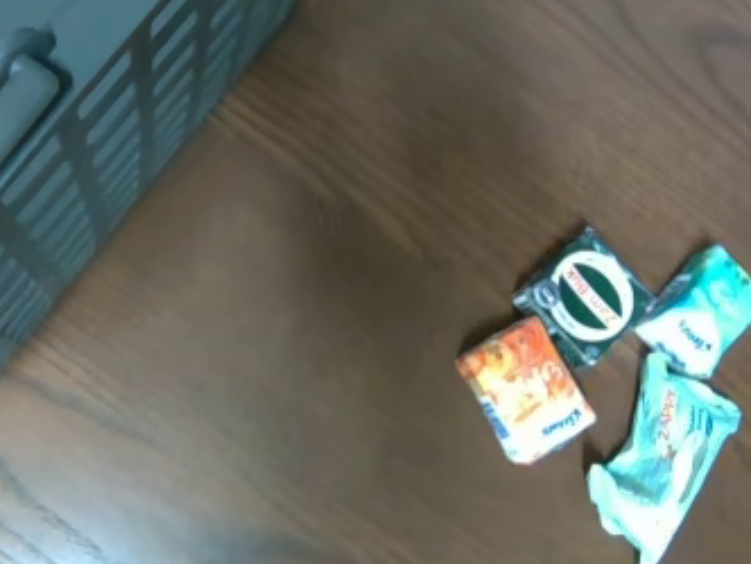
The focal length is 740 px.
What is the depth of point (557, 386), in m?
0.431
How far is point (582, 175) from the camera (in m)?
0.487
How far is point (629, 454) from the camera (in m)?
0.454
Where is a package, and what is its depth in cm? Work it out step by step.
Position in the image: (645, 485)
Opposite edges: (610, 532), (697, 384)
Span in the image = √((697 - 610)² + (532 - 384)²) = 172 px
Real span ≈ 10.7 cm
Distance from the camera = focal length × real span / span in the image = 740 × 10.7 / 172 = 46.0 cm
